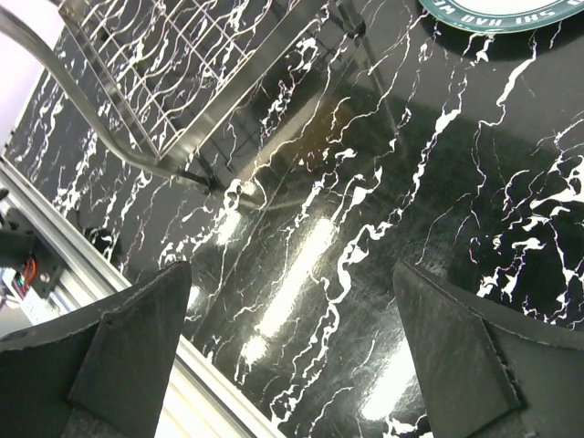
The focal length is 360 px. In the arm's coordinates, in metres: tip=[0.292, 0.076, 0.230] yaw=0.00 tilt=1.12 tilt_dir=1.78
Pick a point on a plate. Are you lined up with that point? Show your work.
Plate: pixel (475, 15)
Where the gripper would land if lowered vertically: (387, 285)
Error right in the picture: about 0.104 m
Error up in the picture: about 0.248 m
Picture right, in the arm's axes = (cos(yaw), sin(yaw)) = (cos(0.00), sin(0.00)) = (1.000, 0.000)
Picture up, in the arm's axes = (-sin(yaw), cos(yaw)) = (0.000, 1.000)
Move = error right * picture right + error up * picture up = 0.104 * (1.000, 0.000) + 0.248 * (0.000, 1.000) = (0.104, 0.248) m
Goal = tip + move = (0.292, 0.076) + (0.104, 0.248) = (0.396, 0.324) m
Length of the move = sqrt(0.104^2 + 0.248^2) = 0.269 m
Lined up (within 0.02 m)? 0.269 >= 0.02, so no
